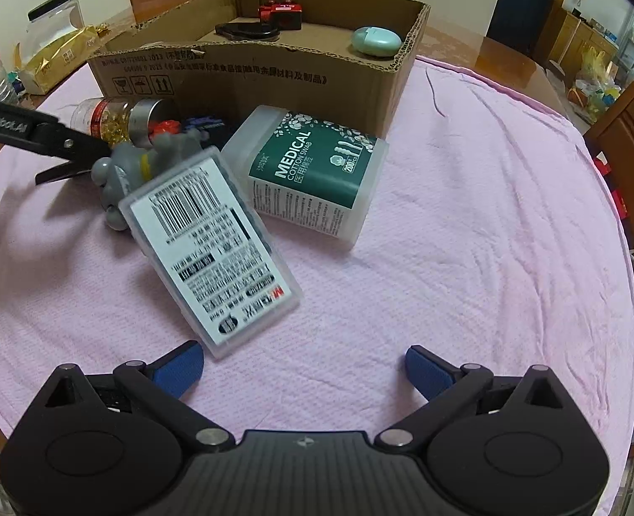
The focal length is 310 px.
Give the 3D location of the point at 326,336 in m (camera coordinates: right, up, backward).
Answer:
(0.005, -0.039, -0.151)

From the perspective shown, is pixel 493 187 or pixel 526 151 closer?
pixel 493 187

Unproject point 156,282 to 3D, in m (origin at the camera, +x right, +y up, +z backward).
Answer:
(-0.090, -0.013, -0.158)

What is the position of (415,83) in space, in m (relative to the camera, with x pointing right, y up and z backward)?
(0.100, 0.177, -0.269)

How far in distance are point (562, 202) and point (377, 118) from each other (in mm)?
183

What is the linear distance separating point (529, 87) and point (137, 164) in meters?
0.480

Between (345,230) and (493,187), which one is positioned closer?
(345,230)

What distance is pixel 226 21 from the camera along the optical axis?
0.310m

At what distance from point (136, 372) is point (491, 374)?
117 millimetres

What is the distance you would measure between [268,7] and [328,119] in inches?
10.08

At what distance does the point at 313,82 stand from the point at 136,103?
132mm

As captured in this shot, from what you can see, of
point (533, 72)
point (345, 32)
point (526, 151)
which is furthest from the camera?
point (533, 72)

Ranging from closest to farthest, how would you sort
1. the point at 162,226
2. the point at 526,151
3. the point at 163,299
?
the point at 162,226 < the point at 163,299 < the point at 526,151

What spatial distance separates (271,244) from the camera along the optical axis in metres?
0.147

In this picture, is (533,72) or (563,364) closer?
(563,364)

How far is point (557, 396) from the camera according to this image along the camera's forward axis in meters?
0.066

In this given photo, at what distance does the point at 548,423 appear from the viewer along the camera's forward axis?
5.3 centimetres

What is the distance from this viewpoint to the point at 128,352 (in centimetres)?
13.8

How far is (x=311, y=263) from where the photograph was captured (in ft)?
0.553

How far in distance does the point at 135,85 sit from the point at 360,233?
20.9 centimetres

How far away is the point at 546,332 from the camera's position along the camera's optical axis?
151mm

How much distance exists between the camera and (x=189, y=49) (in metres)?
0.154

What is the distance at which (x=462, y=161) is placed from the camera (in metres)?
0.215
